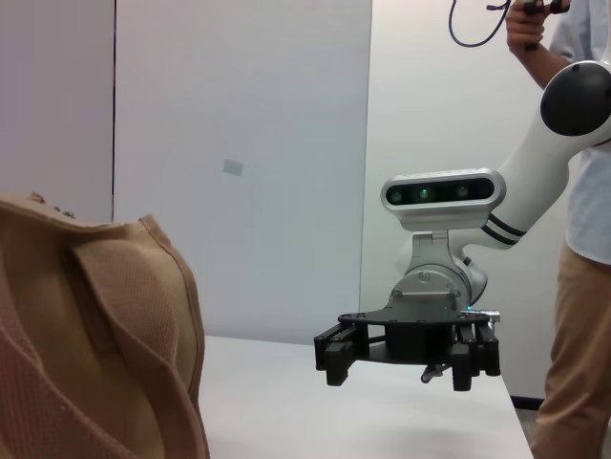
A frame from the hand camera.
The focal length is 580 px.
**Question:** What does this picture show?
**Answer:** A white robot arm with a camera and a black gripper hangs over a white table, with a person standing at the right and a brown fabric-like object at the left.

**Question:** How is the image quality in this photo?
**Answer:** The photo is fairly well lit but slightly soft and grainy.

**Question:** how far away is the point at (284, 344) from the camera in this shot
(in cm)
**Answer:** around 84.5 cm

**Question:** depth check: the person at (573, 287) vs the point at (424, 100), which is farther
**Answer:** the point at (424, 100)

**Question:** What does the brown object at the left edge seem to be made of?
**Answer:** Ribbed fabric or similar soft material

